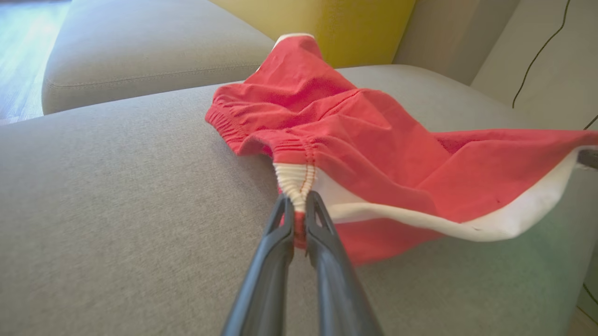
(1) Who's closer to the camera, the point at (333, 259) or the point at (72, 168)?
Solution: The point at (333, 259) sits closer.
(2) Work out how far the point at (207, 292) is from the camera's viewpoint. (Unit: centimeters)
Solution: Looks like 14.3 cm.
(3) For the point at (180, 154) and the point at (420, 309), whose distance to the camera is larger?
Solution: the point at (180, 154)
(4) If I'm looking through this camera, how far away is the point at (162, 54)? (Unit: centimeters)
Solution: The camera is 48.1 cm from the point at (162, 54).
